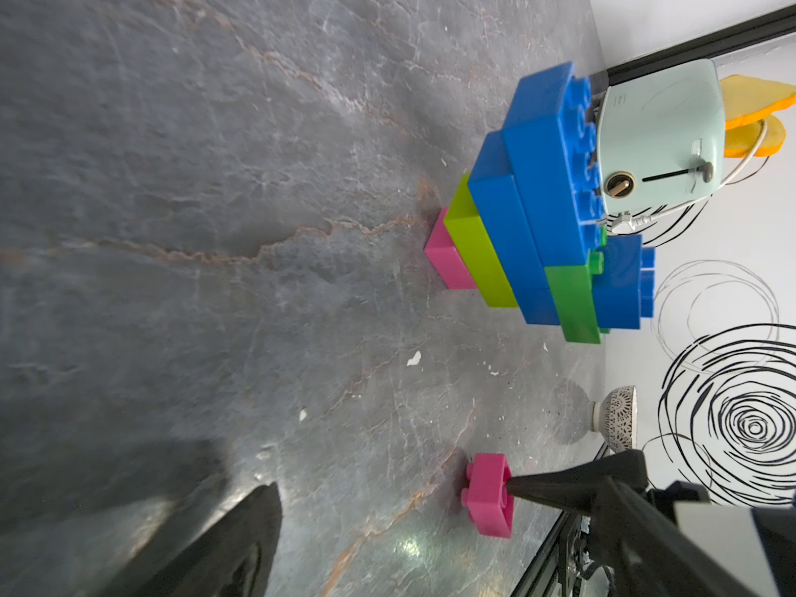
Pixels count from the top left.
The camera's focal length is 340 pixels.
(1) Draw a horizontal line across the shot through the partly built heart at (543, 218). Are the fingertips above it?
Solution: No.
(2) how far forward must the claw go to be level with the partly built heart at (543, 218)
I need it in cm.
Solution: The partly built heart at (543, 218): 7.2 cm.
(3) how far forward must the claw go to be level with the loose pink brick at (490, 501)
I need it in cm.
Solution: The loose pink brick at (490, 501): 6.5 cm.
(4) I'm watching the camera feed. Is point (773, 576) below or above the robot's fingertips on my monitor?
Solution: In the image, point (773, 576) is below the robot's fingertips.
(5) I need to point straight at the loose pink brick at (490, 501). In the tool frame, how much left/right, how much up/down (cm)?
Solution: The sideways and vertical offset from the gripper's axis to the loose pink brick at (490, 501) is 3.0 cm to the right and 9.4 cm down.
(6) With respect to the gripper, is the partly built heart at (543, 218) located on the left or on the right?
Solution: Right.
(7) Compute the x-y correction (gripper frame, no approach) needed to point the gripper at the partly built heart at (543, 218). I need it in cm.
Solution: Go 4.2 cm to the right and 5.6 cm up.
